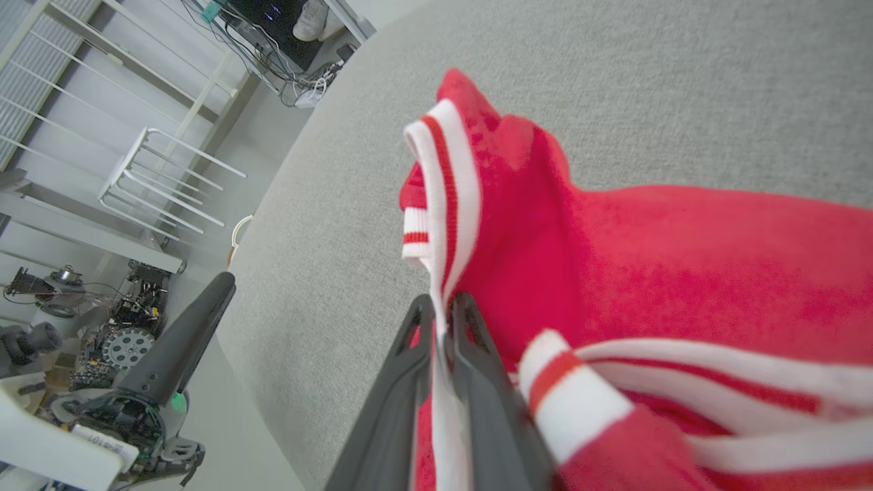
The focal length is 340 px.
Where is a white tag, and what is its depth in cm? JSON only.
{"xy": [128, 452], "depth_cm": 15.2}
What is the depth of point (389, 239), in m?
0.237
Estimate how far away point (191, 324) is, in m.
0.187
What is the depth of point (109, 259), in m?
2.127
